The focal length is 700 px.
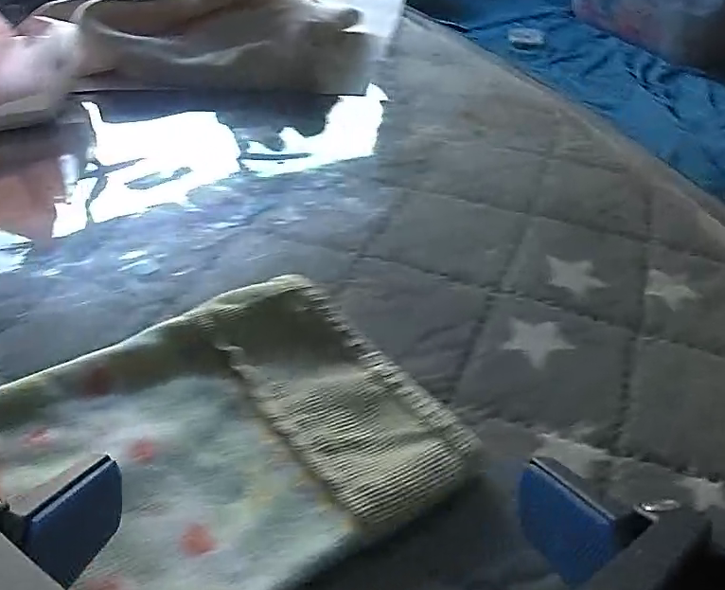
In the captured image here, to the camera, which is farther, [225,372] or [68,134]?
[68,134]

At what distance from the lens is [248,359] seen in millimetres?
211

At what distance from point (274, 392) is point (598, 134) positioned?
233 millimetres

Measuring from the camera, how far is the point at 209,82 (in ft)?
1.298

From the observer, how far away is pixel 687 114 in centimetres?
105.0

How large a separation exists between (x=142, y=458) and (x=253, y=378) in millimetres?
41

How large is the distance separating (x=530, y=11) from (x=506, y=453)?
1488mm

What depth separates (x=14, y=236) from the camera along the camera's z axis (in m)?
0.285

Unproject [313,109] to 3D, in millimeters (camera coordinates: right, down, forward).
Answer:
(-26, -100, 372)

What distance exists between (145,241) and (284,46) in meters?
0.172

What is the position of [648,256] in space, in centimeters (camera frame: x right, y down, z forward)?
(11.3, -1.5, 26.1)

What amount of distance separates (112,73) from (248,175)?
0.528 feet

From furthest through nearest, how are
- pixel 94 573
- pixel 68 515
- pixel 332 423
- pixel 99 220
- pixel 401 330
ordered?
pixel 99 220 > pixel 401 330 > pixel 332 423 > pixel 94 573 > pixel 68 515

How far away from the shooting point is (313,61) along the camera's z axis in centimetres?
38.7

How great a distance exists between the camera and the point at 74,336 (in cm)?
23.1

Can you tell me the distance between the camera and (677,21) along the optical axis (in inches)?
47.61

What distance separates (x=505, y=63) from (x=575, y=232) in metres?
0.195

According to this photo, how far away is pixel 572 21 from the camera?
1420mm

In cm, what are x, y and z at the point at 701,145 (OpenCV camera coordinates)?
(52.2, -22.7, 97.3)

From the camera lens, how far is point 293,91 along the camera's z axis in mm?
393

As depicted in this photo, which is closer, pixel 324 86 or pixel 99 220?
pixel 99 220

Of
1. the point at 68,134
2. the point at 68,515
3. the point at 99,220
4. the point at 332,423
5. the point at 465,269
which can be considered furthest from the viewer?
the point at 68,134

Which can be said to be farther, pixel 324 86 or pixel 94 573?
pixel 324 86
